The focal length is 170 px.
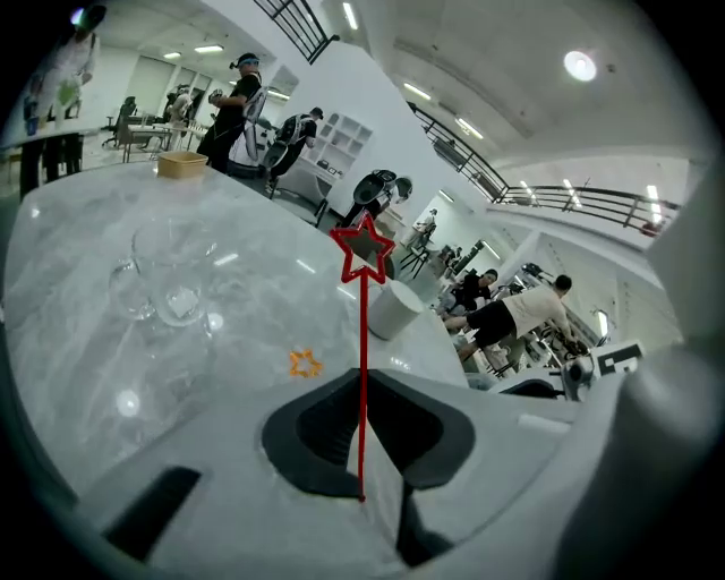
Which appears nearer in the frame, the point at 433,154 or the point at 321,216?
the point at 321,216

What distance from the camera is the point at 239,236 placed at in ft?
1.001

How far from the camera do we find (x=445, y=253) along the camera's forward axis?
4.464 meters

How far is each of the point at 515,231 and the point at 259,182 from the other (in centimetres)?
572.1

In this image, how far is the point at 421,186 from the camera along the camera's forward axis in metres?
3.127

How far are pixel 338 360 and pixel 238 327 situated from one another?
144mm

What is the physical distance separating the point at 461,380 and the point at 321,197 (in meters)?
1.788

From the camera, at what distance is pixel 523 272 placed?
2.433 meters

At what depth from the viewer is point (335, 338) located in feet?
0.882

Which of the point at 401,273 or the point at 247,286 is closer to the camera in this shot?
the point at 247,286

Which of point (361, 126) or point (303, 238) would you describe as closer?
point (303, 238)

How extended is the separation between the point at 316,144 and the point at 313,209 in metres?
2.481

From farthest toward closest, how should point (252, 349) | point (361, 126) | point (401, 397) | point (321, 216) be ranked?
point (361, 126), point (321, 216), point (252, 349), point (401, 397)

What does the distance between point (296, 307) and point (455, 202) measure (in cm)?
531.4

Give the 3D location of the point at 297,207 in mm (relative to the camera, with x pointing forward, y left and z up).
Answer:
(1496, 630, 742)

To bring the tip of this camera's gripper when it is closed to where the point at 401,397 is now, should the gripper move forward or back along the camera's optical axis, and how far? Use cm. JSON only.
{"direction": "back", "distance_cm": 3.9}

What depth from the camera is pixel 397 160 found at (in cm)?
292.3

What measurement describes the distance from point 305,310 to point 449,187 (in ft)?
17.395

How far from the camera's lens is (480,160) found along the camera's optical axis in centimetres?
385.6

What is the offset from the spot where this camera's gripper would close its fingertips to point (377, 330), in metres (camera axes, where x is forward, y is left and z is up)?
(0.208, -0.019, -0.031)

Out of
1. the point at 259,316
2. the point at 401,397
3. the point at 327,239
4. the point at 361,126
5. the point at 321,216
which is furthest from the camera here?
the point at 361,126

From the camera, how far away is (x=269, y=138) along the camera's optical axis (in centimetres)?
232.9

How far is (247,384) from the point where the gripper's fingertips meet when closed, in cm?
14.6

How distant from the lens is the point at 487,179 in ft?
13.218

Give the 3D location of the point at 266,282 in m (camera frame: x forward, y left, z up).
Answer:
(0.267, 0.163, 0.005)

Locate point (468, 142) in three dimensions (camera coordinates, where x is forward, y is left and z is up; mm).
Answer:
(3714, -3102, 4255)

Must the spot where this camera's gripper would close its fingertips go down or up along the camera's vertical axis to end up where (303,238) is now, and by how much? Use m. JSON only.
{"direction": "up", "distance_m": 0.184}
